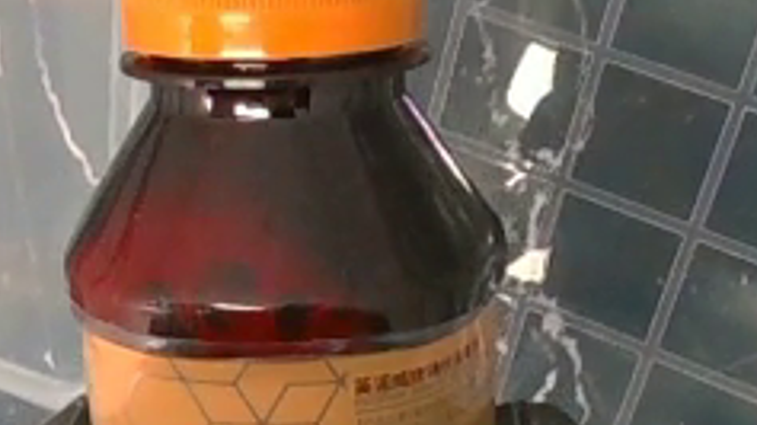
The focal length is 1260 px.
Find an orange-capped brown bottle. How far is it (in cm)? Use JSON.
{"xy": [289, 260], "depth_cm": 11.1}
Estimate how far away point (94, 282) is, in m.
0.118
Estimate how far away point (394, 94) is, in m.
0.119
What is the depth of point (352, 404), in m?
0.114
